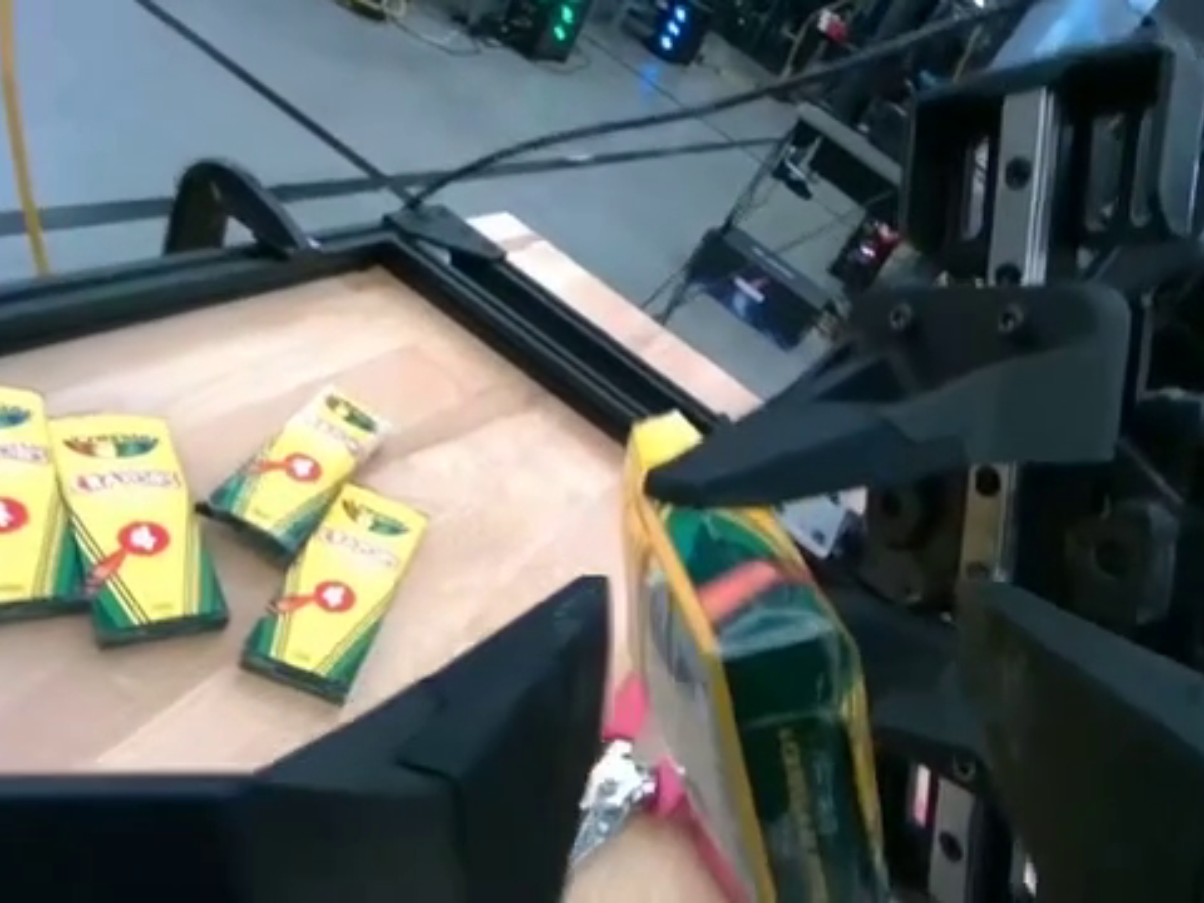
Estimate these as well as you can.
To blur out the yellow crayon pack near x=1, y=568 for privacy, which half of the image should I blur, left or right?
left
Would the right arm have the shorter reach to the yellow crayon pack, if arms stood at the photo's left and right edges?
no
